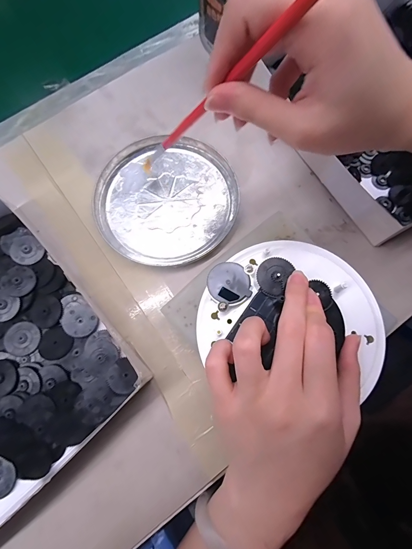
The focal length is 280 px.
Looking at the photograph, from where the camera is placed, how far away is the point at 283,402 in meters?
0.14

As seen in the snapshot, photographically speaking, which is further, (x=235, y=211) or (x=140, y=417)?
(x=235, y=211)

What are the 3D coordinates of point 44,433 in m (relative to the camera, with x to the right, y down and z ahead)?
(-0.118, 0.117, 0.207)

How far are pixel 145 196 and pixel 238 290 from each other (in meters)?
0.14

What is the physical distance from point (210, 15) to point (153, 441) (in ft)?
1.26

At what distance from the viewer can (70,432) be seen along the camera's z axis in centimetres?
20.6

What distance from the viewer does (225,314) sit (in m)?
0.20

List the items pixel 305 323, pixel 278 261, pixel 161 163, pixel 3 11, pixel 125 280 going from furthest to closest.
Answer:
pixel 3 11, pixel 161 163, pixel 125 280, pixel 278 261, pixel 305 323

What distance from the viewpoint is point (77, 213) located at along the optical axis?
0.858 ft

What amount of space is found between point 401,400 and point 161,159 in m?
0.38

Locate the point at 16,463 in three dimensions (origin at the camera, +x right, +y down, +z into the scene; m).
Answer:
(-0.139, 0.138, 0.206)

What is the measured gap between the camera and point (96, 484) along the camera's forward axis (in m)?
0.21

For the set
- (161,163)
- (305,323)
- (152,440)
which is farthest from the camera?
(161,163)

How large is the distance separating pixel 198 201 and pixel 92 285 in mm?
120

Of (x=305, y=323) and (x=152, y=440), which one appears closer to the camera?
(x=305, y=323)

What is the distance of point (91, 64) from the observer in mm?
710

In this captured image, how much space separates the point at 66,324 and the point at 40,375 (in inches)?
1.63

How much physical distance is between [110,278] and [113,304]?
2.3 centimetres

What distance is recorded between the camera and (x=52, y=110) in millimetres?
294

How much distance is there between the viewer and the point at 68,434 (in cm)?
20.6

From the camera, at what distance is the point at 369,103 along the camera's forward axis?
127mm

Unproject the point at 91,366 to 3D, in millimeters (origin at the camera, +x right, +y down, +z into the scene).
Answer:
(-89, 72, 219)

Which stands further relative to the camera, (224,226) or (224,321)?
(224,226)
